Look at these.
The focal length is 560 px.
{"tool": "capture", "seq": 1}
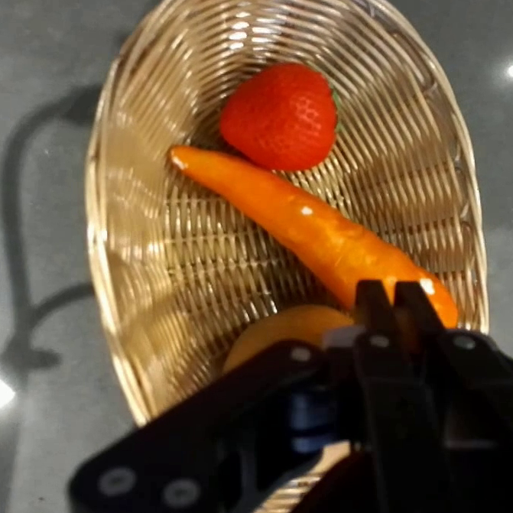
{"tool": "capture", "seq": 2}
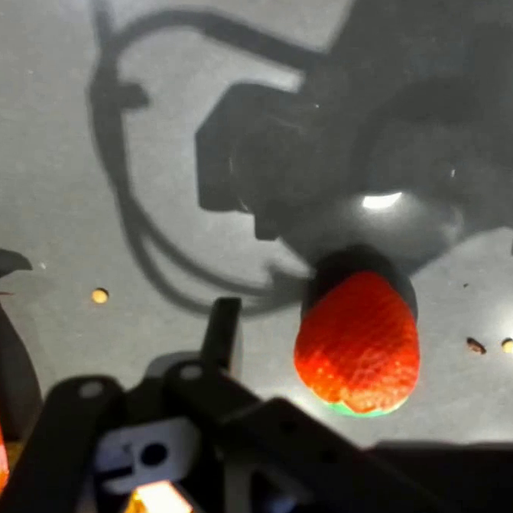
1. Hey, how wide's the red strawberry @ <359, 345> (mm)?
45mm
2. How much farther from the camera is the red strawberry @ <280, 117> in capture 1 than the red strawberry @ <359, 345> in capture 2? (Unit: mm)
35mm
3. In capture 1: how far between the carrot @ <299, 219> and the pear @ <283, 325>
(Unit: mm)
45mm
